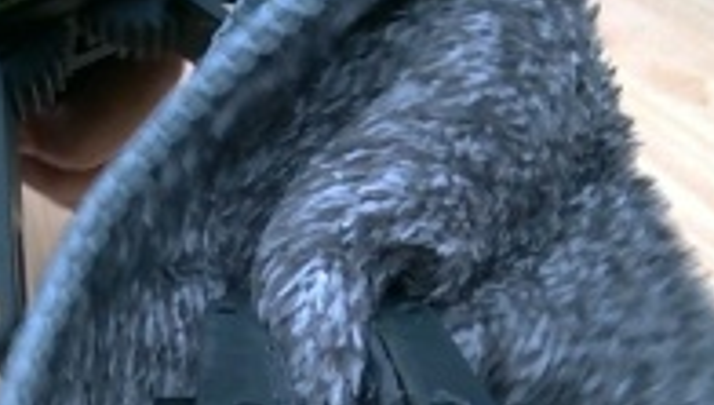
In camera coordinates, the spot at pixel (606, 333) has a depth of 10.9 centimeters.
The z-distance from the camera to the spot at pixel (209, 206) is 9.9 centimeters.
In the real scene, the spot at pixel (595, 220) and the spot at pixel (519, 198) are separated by 1.7 centimeters, point to point.
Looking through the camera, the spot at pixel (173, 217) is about 9.5 centimeters away.
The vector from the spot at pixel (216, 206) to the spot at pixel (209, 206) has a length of 0.1 centimeters.
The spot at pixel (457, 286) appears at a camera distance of 9.8 centimeters.
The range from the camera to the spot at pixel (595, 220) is 11.2 centimeters.
